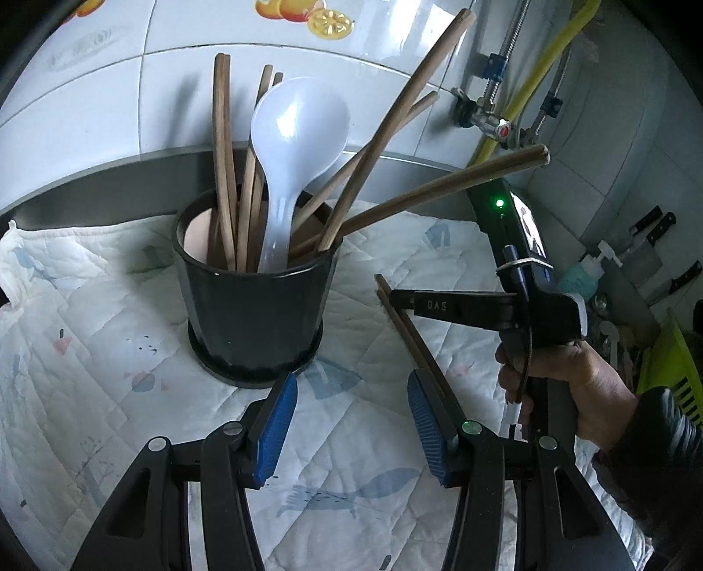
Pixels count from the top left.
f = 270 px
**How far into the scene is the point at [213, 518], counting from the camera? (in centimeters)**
About 4 cm.

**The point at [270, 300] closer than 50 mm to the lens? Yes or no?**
No

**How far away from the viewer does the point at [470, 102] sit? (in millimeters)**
The camera is 264 mm from the point at [470, 102].

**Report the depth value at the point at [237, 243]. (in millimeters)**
166 mm, roughly.

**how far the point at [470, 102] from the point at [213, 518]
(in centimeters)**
Best guess: 43 cm.

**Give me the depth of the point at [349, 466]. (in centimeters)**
Somewhere near 16 cm.

